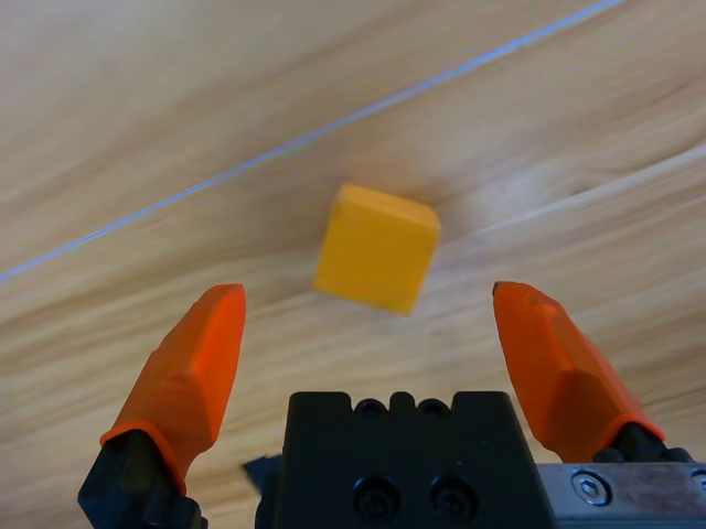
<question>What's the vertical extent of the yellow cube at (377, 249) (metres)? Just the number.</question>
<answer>0.040</answer>
